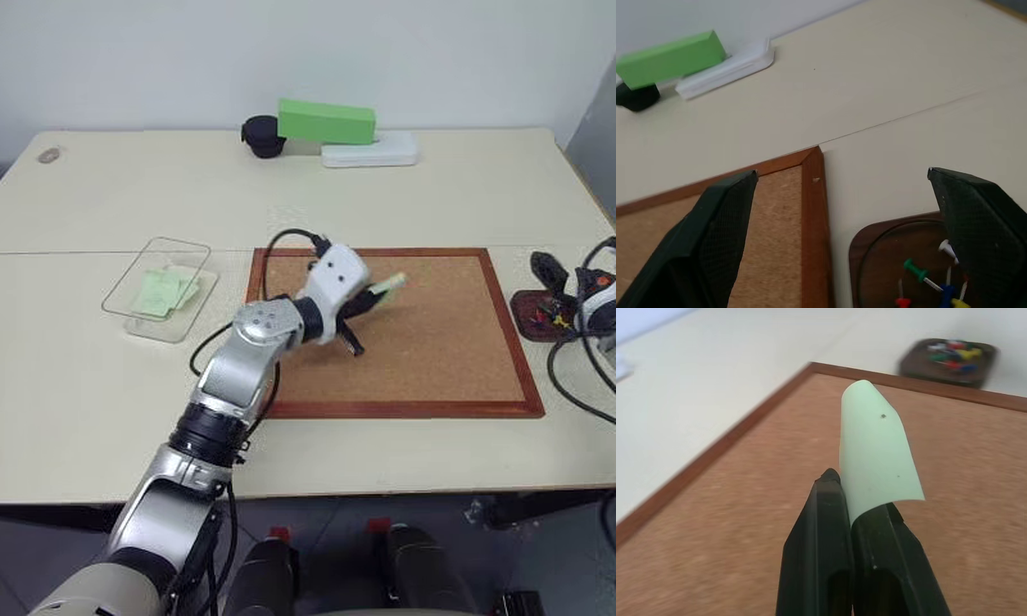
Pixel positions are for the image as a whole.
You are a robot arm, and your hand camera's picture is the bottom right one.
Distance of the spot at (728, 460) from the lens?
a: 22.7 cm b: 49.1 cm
a: 22.7 cm

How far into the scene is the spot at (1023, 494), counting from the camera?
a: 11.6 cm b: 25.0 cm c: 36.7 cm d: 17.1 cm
d: 17.1 cm

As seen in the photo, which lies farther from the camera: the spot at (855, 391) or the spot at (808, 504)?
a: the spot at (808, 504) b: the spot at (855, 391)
b: the spot at (855, 391)

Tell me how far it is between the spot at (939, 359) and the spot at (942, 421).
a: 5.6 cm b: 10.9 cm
b: 10.9 cm

